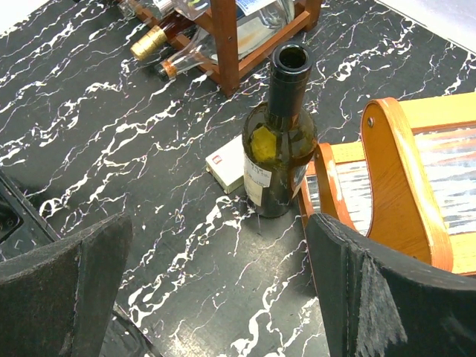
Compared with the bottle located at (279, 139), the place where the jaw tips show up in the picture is lower.
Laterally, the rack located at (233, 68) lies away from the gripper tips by 0.3 in to the right.
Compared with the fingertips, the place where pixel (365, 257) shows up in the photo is lower.
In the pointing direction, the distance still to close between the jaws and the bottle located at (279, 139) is 5.2 in.
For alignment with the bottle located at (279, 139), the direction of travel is right.
